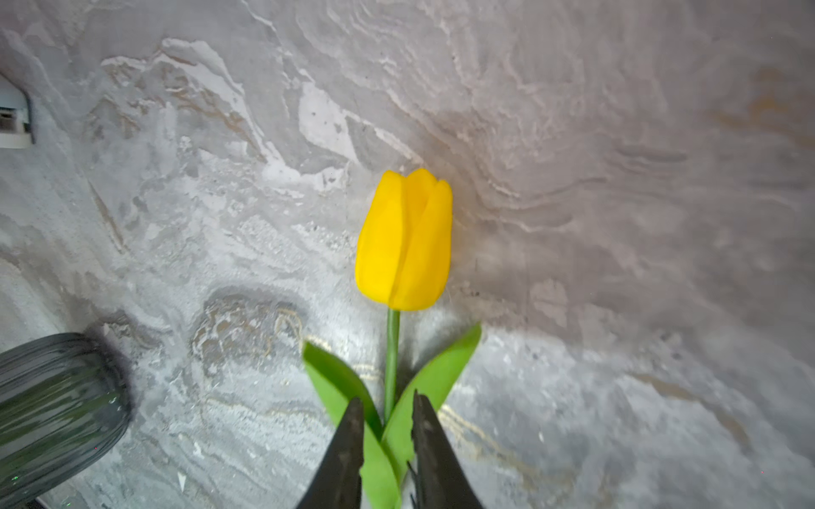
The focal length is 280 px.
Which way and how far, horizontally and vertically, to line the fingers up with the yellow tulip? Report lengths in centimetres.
Right: 0.3cm, up: 5.1cm.
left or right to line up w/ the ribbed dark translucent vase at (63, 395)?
Left.
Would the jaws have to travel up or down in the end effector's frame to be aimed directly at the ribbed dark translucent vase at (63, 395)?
Down.
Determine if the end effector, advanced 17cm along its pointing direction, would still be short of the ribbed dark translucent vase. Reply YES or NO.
NO.
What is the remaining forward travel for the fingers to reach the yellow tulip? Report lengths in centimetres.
1.4cm.
